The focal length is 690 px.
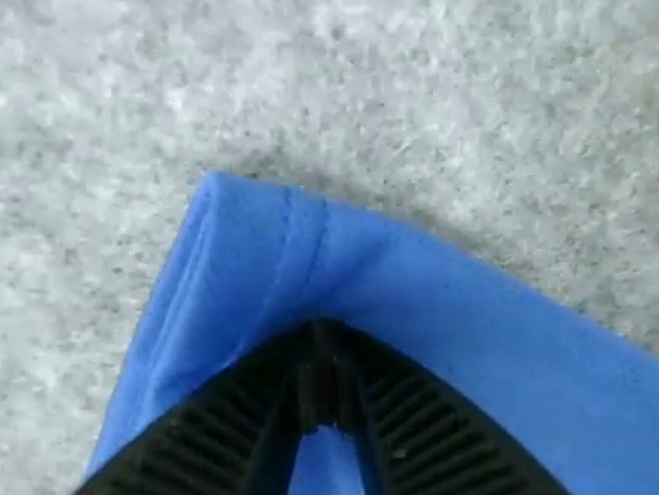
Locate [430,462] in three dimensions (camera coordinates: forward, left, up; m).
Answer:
(0.094, -0.014, -0.029)

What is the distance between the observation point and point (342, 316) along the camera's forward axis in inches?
5.21

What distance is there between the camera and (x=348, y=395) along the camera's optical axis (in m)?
0.118

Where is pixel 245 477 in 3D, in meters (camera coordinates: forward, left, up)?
(0.093, 0.011, -0.030)

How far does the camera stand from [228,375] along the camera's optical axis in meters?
0.113

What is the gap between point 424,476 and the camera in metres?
0.091

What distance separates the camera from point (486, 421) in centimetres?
10.0

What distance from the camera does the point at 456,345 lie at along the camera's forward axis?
138 mm

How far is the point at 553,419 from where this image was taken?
0.146m

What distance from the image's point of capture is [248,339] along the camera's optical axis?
12.8 centimetres

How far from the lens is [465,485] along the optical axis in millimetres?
90
